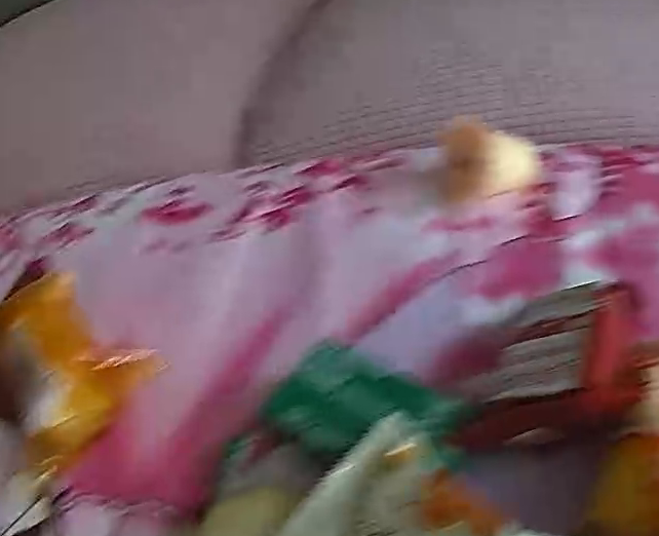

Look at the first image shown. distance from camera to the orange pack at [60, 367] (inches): 9.4
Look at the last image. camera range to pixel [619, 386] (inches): 7.1
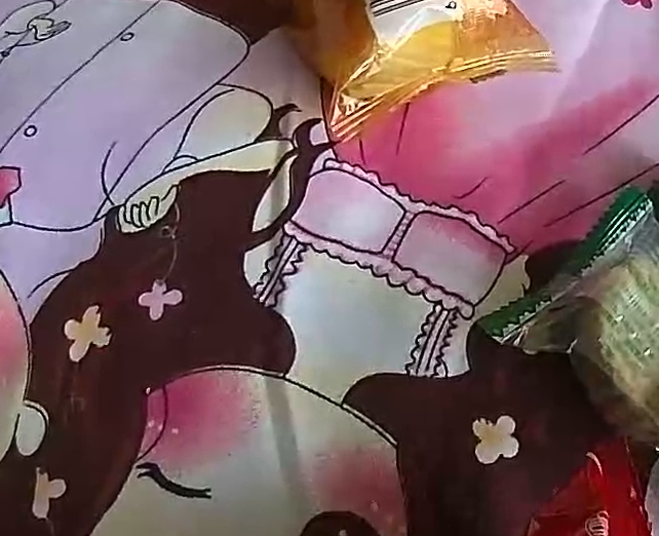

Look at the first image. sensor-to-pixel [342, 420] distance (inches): 8.6
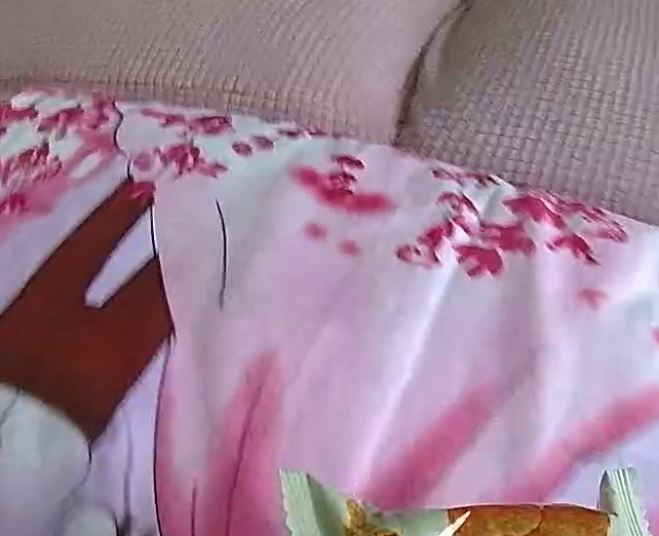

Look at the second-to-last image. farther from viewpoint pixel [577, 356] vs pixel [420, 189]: pixel [420, 189]
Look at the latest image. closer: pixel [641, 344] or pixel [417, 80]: pixel [641, 344]
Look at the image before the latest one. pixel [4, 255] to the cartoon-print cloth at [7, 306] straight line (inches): 0.6
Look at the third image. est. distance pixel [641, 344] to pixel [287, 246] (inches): 6.0
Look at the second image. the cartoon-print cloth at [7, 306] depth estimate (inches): 6.2
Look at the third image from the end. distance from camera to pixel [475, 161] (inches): 11.8
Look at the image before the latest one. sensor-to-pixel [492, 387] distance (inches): 6.0
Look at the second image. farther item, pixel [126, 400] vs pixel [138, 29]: pixel [138, 29]
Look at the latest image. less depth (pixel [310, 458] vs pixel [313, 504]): pixel [313, 504]
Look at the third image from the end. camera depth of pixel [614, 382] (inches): 7.1
